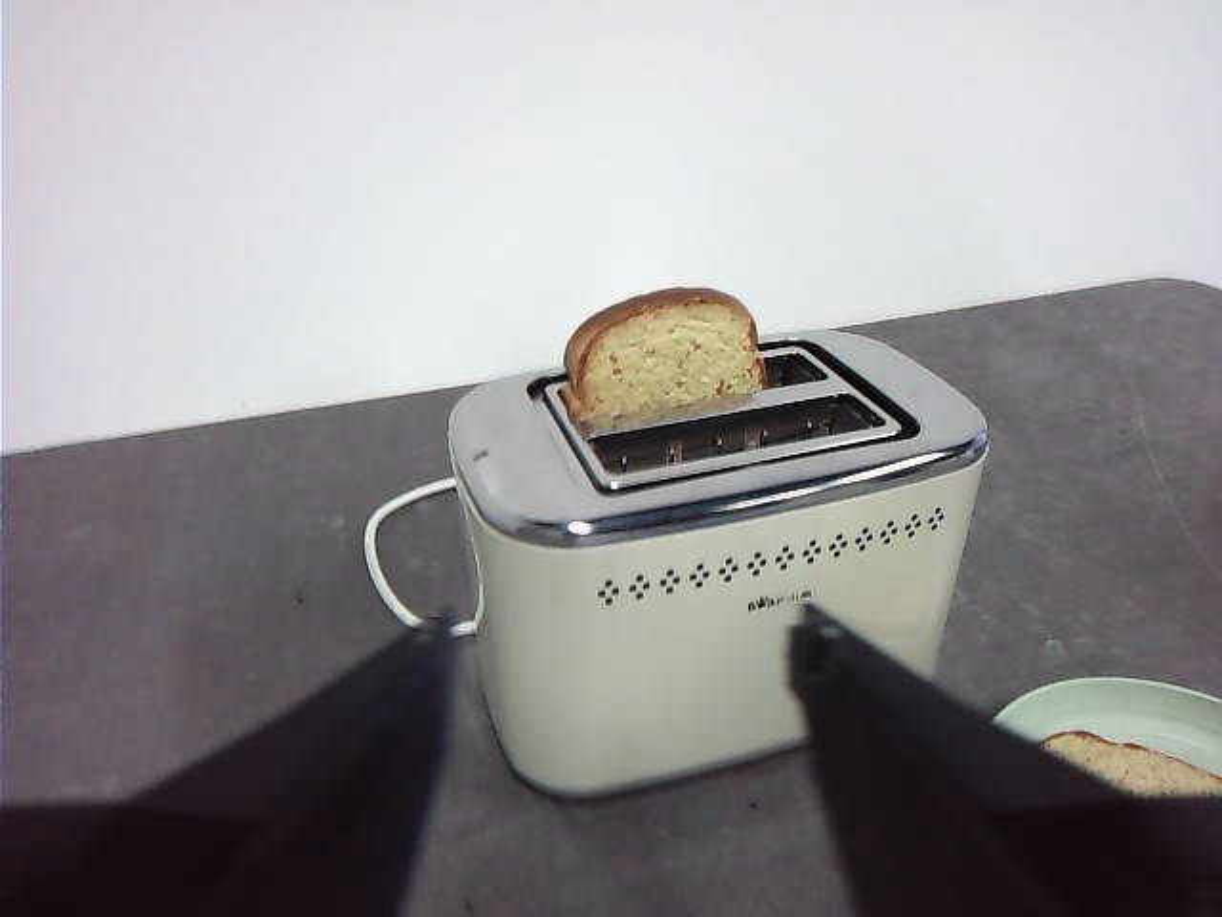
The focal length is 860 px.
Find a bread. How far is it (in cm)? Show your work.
Pixel: (676, 348)
Endpoints: (569, 377), (755, 328)
Size in pixels = √((755 - 569)² + (377 - 328)²) = 192 px
Physical size ≈ 9.7 cm
Depth = focal length × physical size / size in pixels = 860 × 9.7 / 192 = 43.4 cm
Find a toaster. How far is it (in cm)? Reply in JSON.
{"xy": [652, 554], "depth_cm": 35.5}
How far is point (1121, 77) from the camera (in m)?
0.893
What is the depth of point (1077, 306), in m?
0.972
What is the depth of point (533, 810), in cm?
44.1
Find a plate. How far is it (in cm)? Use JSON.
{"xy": [1165, 717], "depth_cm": 47.0}
